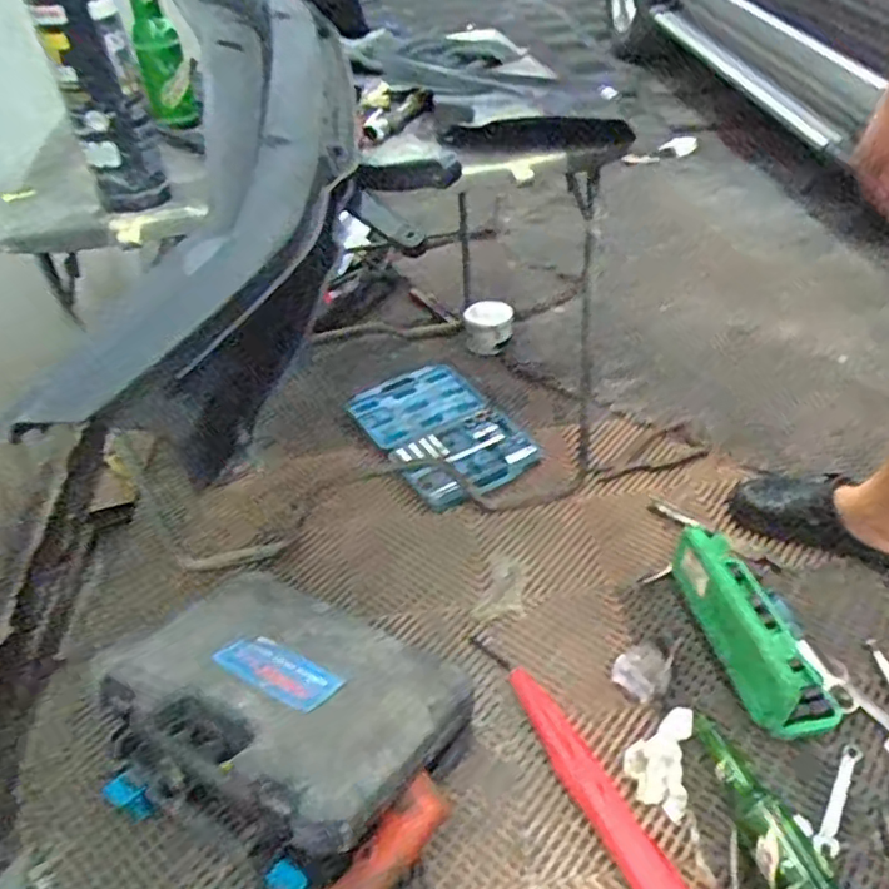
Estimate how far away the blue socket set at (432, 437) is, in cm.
145.1
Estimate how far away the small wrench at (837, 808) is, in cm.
90.0
